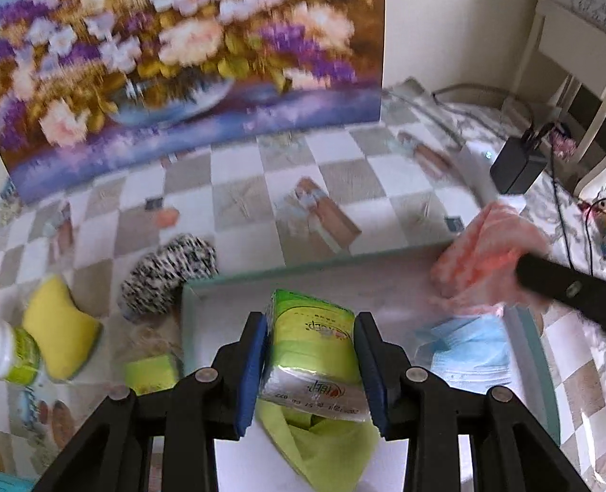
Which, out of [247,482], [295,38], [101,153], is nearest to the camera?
[247,482]

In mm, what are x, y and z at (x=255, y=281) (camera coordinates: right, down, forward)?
(-39, 29, 236)

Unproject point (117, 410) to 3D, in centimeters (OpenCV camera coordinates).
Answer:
(-5.0, 4.4, 5.8)

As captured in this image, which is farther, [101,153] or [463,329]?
[101,153]

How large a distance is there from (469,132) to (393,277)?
31.7 cm

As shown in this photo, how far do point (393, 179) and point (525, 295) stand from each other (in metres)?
0.230

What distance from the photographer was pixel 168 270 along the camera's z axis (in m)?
0.228

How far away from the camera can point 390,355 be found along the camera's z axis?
8.7 cm

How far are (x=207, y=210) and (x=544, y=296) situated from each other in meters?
0.299

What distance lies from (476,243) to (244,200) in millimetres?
229

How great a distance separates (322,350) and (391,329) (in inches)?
5.79

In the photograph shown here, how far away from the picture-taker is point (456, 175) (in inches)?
13.07

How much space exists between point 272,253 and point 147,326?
0.138 meters

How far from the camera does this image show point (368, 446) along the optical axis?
0.177m

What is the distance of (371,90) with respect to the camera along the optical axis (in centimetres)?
35.1

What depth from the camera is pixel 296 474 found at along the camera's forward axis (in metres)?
0.170

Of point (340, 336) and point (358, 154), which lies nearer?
point (340, 336)

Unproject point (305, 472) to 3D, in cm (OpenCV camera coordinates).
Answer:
(0.1, 15.3, 15.5)

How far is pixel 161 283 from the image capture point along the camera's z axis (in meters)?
0.222

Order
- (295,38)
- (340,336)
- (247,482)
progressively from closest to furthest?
(340,336), (247,482), (295,38)

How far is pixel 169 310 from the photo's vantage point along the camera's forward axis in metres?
0.240

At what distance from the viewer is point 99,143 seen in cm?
30.8

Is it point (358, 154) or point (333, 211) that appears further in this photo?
point (358, 154)
